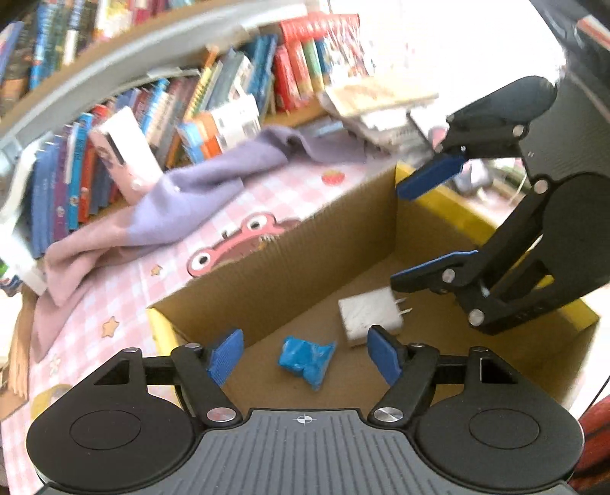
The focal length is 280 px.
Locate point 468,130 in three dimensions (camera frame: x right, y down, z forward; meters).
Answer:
(0.100, -0.082, 0.141)

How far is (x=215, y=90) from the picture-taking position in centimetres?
45.0

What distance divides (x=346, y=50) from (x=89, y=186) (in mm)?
587

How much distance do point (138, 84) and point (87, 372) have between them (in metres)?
0.47

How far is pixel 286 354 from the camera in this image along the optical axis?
241 millimetres

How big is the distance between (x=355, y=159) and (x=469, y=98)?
272 millimetres

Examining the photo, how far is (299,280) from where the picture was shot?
256 millimetres

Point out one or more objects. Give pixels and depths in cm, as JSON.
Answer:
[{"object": "pink checked tablecloth", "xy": [126, 289], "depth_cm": 36.2}, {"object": "yellow cardboard box", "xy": [290, 263], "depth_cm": 23.6}, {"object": "lilac cloth", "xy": [214, 187], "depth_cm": 42.6}, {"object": "blue packet", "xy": [307, 356], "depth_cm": 24.0}]

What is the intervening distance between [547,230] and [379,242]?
205 mm

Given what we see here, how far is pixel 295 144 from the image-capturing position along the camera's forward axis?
47.3 centimetres

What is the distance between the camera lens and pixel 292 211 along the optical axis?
1.320 ft

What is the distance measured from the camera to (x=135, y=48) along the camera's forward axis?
337 mm

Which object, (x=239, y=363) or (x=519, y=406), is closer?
(x=519, y=406)

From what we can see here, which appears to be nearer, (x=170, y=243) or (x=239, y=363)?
(x=239, y=363)

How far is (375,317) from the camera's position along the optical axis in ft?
0.81

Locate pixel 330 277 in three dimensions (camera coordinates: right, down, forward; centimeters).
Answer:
(2.3, 1.4, 27.9)

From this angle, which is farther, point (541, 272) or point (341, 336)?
point (341, 336)

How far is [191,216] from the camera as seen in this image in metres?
0.40
